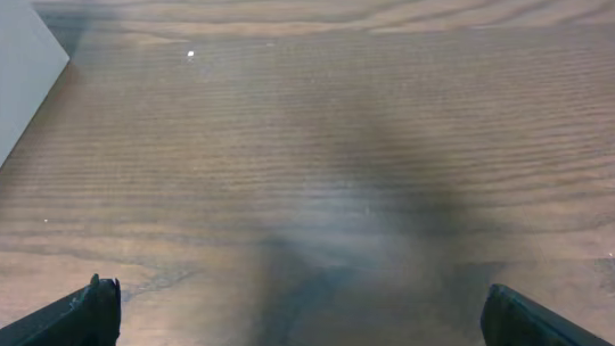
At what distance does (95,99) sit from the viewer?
256 millimetres

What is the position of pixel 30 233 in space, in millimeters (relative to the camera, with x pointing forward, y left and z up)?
(205, 158, -35)

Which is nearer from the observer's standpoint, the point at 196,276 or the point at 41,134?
the point at 196,276

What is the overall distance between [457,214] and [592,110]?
0.122 meters

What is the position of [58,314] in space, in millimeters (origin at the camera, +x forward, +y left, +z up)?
(71, 49, -28)

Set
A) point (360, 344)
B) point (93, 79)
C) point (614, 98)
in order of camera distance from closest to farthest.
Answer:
1. point (360, 344)
2. point (614, 98)
3. point (93, 79)

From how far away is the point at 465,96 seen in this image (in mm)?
247

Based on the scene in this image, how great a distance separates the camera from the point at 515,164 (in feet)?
0.716

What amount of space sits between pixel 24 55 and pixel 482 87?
305mm

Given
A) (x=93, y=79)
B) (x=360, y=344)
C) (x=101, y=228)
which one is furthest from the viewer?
(x=93, y=79)

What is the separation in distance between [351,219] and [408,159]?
5.2 cm

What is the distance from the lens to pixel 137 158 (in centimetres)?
22.9

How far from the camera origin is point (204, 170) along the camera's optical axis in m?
0.223

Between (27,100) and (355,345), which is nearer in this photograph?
(355,345)

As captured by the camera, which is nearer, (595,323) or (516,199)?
(595,323)

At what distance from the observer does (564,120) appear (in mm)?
234

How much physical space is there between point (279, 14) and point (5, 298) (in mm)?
261

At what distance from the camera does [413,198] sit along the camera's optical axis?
209mm

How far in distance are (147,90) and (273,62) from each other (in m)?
0.092

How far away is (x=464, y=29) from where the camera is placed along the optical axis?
0.281 meters

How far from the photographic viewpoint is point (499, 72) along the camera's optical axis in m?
0.257

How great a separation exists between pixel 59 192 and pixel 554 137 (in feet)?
0.991

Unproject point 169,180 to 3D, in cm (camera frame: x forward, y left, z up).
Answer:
(22.0, 8.3, -0.5)
